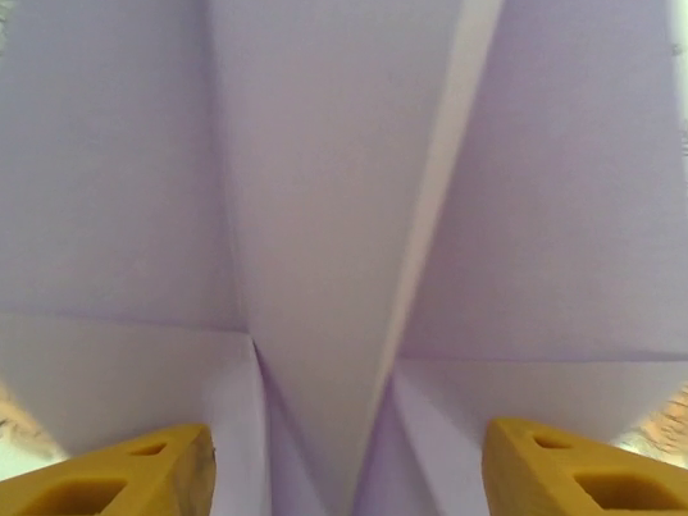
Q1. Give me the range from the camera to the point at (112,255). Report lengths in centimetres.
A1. Approximately 9.4 centimetres.

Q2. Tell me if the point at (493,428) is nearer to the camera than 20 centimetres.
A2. Yes.

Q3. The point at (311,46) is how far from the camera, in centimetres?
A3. Approximately 9.2 centimetres.

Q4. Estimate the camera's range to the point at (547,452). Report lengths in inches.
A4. Approximately 3.0 inches.

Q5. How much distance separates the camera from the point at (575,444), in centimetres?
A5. Approximately 7.8 centimetres.

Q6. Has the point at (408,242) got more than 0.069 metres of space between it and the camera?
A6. Yes.

